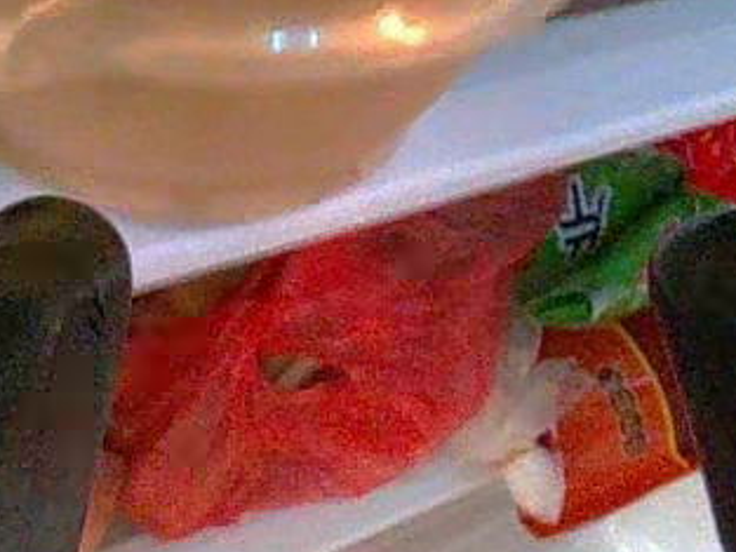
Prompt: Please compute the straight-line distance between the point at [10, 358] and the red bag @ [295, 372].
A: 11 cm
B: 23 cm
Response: B

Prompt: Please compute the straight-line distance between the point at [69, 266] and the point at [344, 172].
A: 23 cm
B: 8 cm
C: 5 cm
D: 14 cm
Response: B

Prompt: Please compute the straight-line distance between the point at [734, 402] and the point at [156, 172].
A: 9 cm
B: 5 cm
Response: A

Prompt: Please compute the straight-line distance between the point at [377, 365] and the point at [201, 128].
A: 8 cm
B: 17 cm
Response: B

